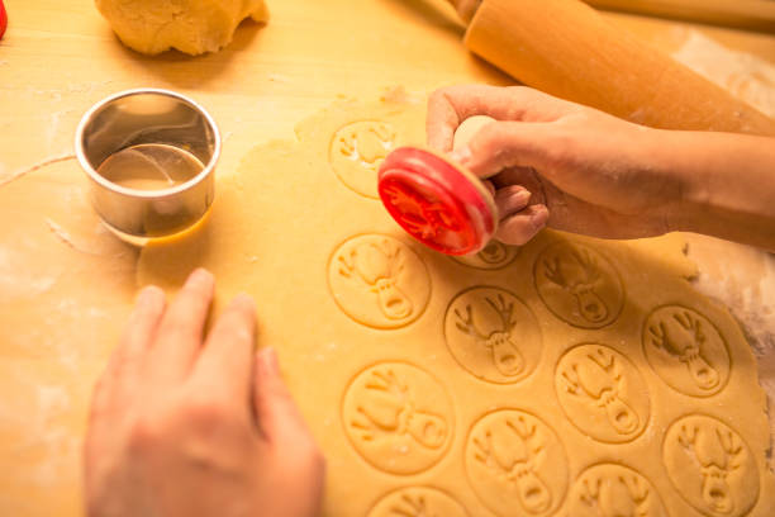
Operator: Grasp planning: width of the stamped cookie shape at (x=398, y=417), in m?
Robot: About 0.058 meters.
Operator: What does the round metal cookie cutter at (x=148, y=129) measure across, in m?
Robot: It measures about 0.072 meters.
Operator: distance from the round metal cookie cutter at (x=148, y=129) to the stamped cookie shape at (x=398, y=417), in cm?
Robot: approx 20.8 centimeters
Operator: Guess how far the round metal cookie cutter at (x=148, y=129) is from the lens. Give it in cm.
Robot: About 43.9 centimeters from the camera.
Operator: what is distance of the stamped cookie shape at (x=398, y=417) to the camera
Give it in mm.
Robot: Its depth is about 399 millimeters.
